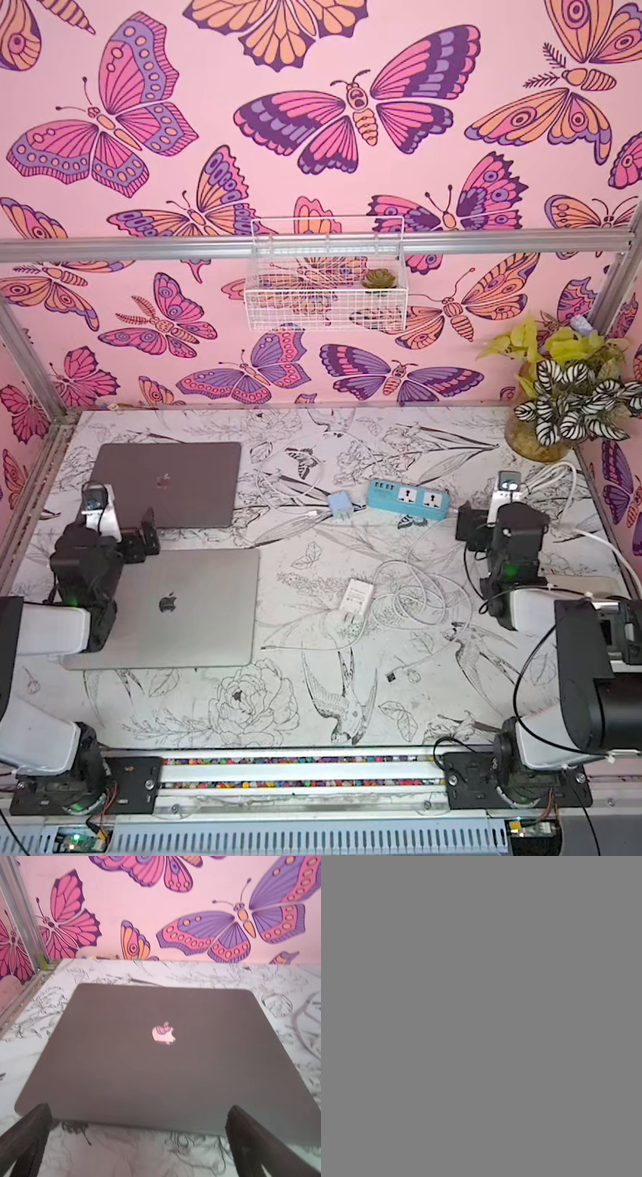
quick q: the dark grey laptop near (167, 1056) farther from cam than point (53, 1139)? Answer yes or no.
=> yes
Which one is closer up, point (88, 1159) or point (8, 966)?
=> point (88, 1159)
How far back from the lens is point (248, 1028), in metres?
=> 0.270 m
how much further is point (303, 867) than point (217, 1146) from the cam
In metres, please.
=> 0.175 m
